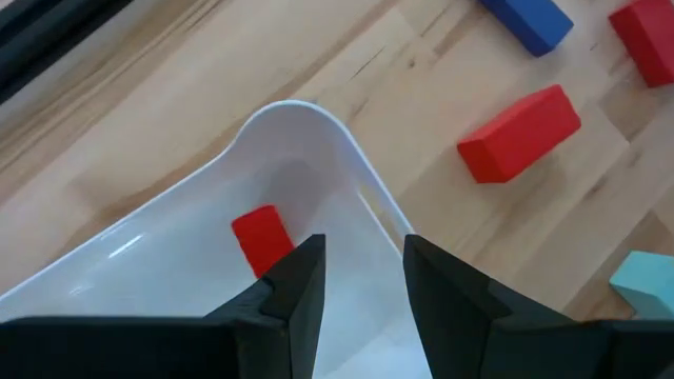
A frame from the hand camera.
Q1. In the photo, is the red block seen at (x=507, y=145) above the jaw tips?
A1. yes

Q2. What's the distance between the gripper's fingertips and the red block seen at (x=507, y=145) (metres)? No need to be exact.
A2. about 0.13 metres

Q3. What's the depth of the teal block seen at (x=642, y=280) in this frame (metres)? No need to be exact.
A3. about 0.22 metres

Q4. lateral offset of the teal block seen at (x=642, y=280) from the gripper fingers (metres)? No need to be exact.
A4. right: 0.19 metres

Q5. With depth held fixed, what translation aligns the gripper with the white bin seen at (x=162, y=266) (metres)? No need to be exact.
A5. left: 0.11 metres, down: 0.05 metres

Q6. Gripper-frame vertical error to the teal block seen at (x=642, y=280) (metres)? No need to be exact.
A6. down: 0.07 metres

